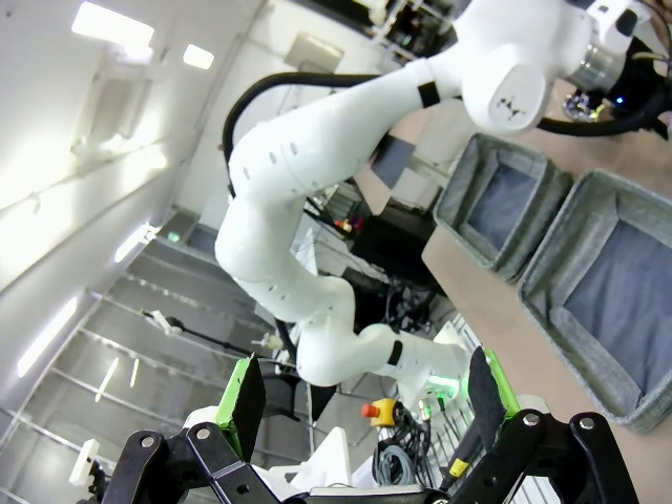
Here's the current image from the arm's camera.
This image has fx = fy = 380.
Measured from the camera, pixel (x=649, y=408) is 27.4 cm away.
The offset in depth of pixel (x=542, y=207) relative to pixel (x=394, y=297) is -215.1 cm.
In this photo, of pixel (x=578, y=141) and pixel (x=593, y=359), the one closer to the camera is pixel (x=593, y=359).
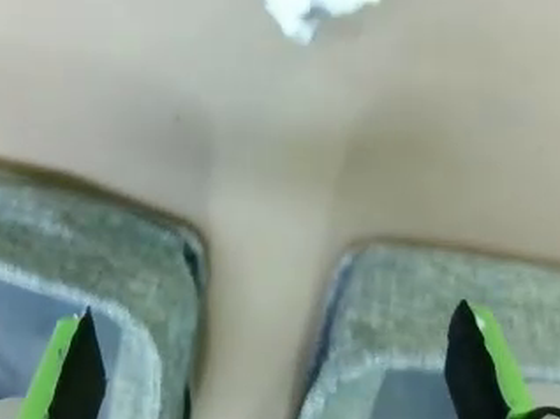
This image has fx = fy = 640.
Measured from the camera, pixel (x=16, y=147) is 29.7 cm away.
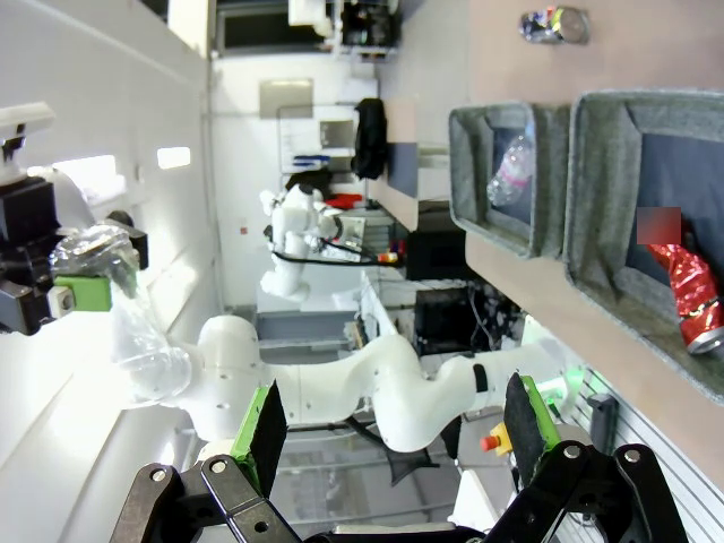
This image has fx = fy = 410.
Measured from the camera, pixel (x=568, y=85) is 48.4 cm away.
